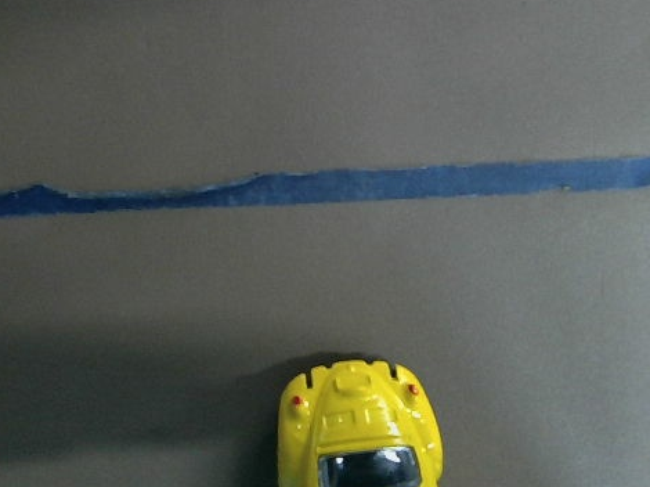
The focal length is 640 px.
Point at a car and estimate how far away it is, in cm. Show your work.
Pixel: (358, 432)
Edges: (278, 440), (441, 440)
Apparent size = 441 - 278 = 163 px
Real size ~ 4.5 cm
Depth = focal length * real size / apparent size = 640 * 4.5 / 163 = 17.7 cm
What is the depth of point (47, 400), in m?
0.19
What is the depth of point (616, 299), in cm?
20.1
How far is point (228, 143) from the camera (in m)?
0.19
